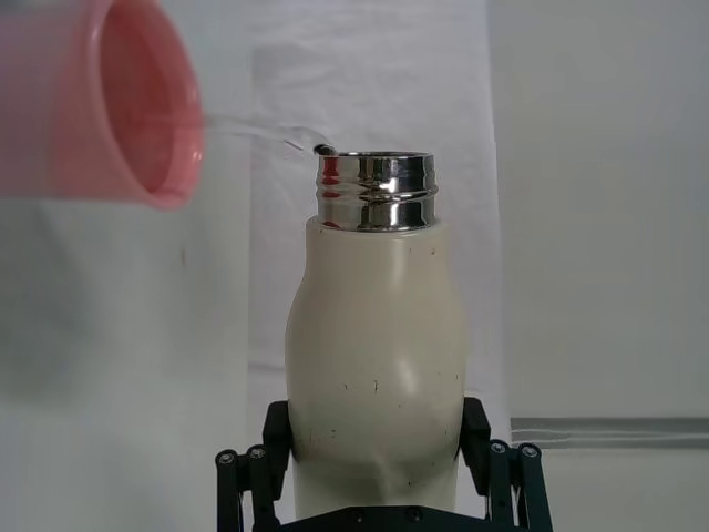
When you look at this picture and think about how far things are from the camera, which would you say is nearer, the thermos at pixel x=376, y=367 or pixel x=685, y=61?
thermos at pixel x=376, y=367

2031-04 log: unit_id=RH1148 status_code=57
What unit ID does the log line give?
RH1148

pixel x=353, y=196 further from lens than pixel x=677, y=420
no

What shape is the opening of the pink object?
It is round, looking like an oval from this angle.

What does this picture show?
It shows a cream bottle with a bare metal neck between black gripper fingers, with a pink container tipped sideways near its top.

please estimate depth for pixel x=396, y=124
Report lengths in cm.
57.3

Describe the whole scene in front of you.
A cream bottle with a shiny metal neck and no lid stands between the black fingers of my gripper. To the upper left, a pink container lies on its side with its open end facing the bottle, and something clear stretches between them. The background is pale white and grey, with a grey strip at the lower right.

